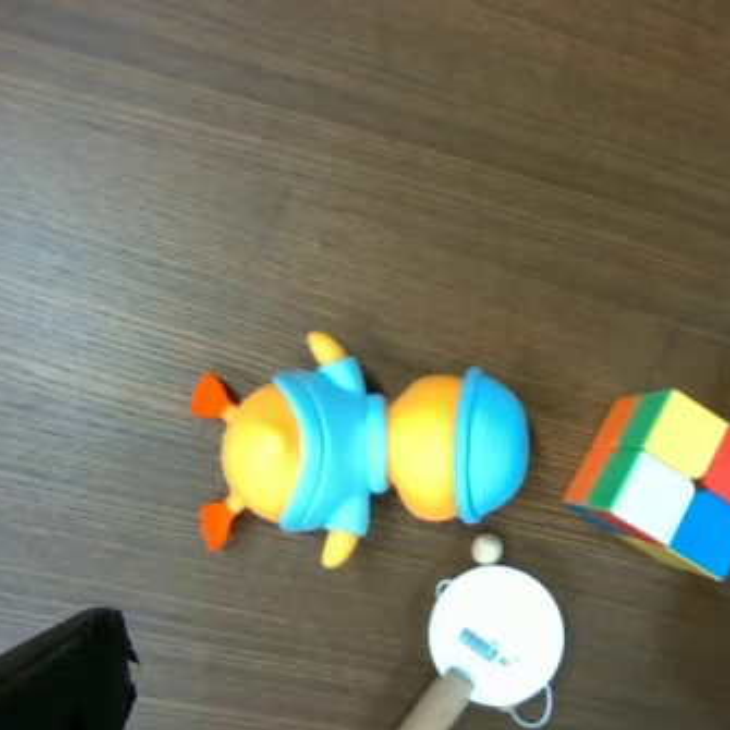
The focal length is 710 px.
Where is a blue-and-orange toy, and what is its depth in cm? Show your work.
Position in the image: (319, 449)
Endpoints: (220, 458), (529, 435)
Span in the image = sqrt((529 - 220)^2 + (458 - 435)^2) = 310 px
Actual span: about 10.1 cm
Depth = focal length * actual span / span in the image = 710 * 10.1 / 310 = 23.1 cm
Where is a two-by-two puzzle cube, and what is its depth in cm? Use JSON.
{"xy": [676, 476], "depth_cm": 24.3}
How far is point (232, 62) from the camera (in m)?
0.275
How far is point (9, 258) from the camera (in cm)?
25.3
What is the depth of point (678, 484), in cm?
24.3
